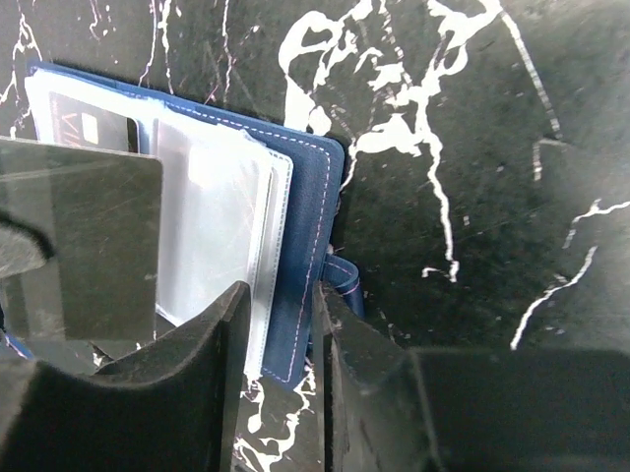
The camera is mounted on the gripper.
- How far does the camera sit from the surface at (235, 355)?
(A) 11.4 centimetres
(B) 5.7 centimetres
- A
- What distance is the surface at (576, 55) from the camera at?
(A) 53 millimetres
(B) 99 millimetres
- B
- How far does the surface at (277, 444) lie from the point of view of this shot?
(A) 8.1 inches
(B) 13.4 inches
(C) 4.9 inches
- A
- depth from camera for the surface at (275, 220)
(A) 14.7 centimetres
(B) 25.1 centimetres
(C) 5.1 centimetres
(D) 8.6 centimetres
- A
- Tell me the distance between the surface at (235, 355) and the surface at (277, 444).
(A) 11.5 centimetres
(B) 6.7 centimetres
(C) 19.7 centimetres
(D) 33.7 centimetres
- A
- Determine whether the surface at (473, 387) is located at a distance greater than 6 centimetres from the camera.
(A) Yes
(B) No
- B
